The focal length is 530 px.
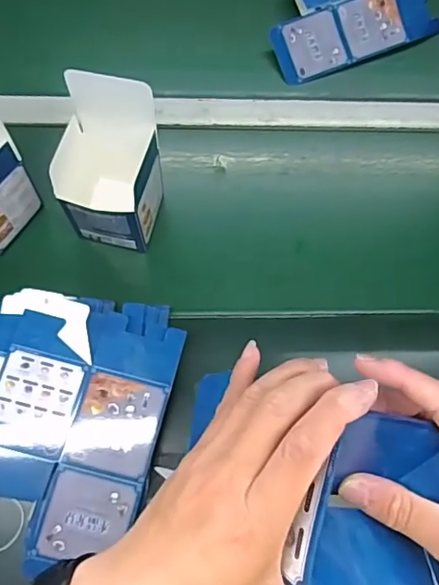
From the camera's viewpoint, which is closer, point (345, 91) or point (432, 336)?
point (432, 336)

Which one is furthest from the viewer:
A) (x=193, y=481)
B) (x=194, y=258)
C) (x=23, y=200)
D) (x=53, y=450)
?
(x=194, y=258)

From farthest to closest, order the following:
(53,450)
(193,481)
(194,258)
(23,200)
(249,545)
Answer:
(194,258), (23,200), (53,450), (193,481), (249,545)

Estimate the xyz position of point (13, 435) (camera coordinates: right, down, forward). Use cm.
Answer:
(-18.7, 13.0, 48.8)

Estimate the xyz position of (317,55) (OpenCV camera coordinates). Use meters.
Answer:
(0.127, -0.306, 0.674)

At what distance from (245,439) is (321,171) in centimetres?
48.4

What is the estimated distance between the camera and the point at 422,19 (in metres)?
0.69

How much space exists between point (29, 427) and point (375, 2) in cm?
65.2

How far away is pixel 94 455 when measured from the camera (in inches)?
19.32

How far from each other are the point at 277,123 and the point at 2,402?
17.60 inches

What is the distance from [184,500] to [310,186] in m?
0.49

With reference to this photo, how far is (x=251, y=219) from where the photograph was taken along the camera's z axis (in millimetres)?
647

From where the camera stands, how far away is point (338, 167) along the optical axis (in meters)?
0.65

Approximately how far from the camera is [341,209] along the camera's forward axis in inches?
25.73

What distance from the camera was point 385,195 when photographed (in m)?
0.65

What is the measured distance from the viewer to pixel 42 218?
0.60 meters

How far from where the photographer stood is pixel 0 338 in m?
0.52

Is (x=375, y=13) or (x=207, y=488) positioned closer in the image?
(x=207, y=488)

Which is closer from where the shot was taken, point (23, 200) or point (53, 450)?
point (53, 450)

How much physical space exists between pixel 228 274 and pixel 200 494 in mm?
443

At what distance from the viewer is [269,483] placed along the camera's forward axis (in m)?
0.21

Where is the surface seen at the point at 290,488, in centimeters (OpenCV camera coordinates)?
(2.8, 7.8, 21.1)

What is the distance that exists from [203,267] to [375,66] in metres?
0.35
